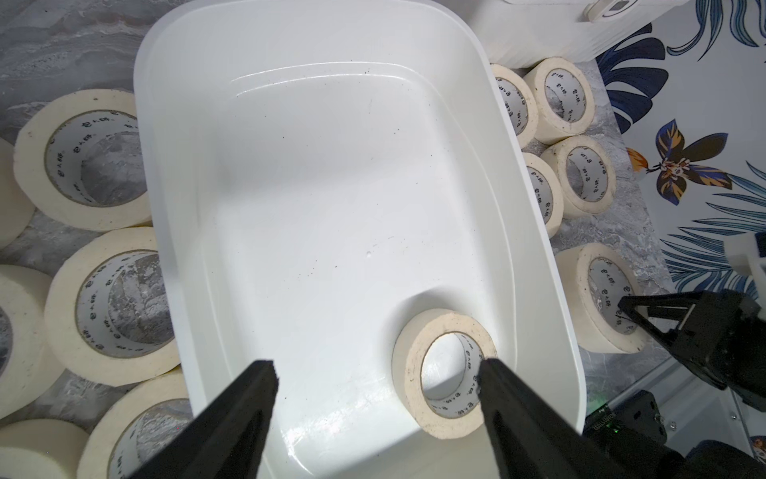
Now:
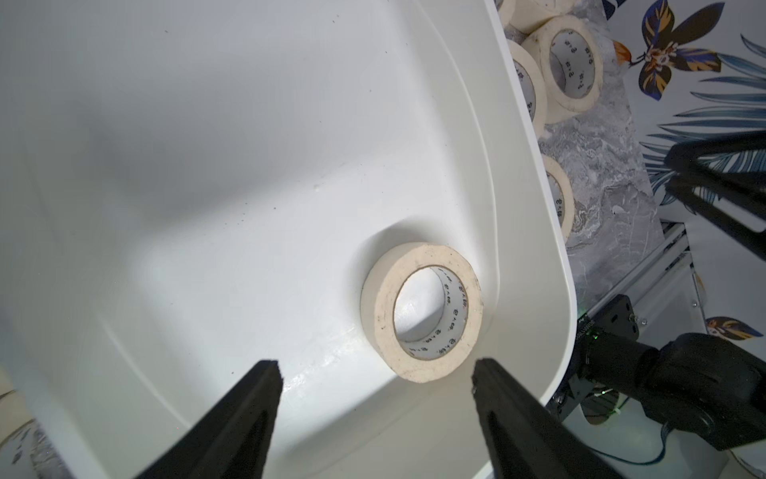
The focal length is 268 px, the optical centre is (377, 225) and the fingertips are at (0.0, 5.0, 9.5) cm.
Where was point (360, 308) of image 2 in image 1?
[391, 360]
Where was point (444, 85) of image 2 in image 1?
[475, 183]
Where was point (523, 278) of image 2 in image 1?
[538, 355]
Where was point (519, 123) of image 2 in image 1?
[531, 213]
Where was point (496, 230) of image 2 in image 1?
[514, 307]
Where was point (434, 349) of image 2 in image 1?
[453, 410]
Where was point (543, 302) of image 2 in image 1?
[556, 382]
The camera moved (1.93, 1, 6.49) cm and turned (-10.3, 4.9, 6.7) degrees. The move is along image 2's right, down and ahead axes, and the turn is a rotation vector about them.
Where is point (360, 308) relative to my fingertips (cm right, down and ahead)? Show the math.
In image 1: (391, 360)
Lens distortion: small
With the camera's turn undone = (391, 360) rotated by (10.3, -4.9, -6.7) degrees = (380, 303)
Shift in x = 380 - 360 = 20 px
Pixels from centre = 380 - 377 = 3 px
Depth = (focal length × move right - pixels from centre × move ahead) / shift = (268 × 1.93 - 3 × 6.49) / 20 = (517.24 - 19.47) / 20 = 497.77 / 20 = 24.9 cm
Right of the camera ≈ -1.6 cm
Down from the camera ≈ 7.2 cm
From the fingertips = (right, down, depth) - fingertips = (-1.6, 7.2, 24.9) - (0.0, 5.0, 9.5) = (-1.6, 2.2, 15.4) cm
If I closed now, would that point be between the fingertips? no
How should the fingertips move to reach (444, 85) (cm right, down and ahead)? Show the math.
In image 1: (475, 183)
Lens distortion: small, but non-square pixels can throw off triangulation
Depth ≈ 26.8 cm
Right of the camera ≈ 6.7 cm
Down from the camera ≈ -13.0 cm
From the fingertips = (right, down, depth) - fingertips = (6.7, -13.0, 26.8) - (0.0, 5.0, 9.5) = (6.7, -18.0, 17.3) cm
If I closed now, would that point be between the fingertips? no
